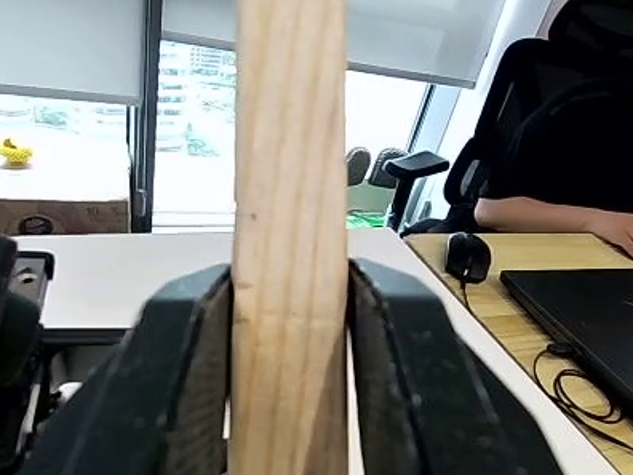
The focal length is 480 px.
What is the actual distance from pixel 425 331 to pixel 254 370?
3.6 centimetres

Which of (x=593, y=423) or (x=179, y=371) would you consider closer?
(x=179, y=371)

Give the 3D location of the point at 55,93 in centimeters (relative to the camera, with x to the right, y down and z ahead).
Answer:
(-72.4, -39.8, 131.8)

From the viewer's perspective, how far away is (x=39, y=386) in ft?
0.598

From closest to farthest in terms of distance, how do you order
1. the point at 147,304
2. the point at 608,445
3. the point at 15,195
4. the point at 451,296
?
1. the point at 147,304
2. the point at 608,445
3. the point at 451,296
4. the point at 15,195

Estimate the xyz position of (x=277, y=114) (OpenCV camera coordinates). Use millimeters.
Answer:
(-8, -24, 96)

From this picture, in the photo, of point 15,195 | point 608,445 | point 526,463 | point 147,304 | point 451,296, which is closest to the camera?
point 526,463

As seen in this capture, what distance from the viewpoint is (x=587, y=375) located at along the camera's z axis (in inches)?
21.90

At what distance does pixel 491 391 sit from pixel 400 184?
1.335m

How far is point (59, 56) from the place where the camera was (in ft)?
4.173

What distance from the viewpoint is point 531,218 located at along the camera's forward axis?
0.988 meters

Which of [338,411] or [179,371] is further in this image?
[338,411]

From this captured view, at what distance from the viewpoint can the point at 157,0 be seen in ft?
4.222

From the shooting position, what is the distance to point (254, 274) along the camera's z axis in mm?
93

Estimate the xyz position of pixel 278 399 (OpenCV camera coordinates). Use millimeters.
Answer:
(-7, 31, 92)

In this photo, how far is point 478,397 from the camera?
0.207 feet

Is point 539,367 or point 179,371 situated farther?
point 539,367

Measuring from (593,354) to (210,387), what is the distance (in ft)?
1.925

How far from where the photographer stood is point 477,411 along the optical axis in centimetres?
6.2

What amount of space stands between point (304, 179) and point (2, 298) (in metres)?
0.104

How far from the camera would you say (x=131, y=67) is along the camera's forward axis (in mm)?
1354

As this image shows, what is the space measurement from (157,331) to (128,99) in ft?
4.877

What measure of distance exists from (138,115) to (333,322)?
4.862 ft
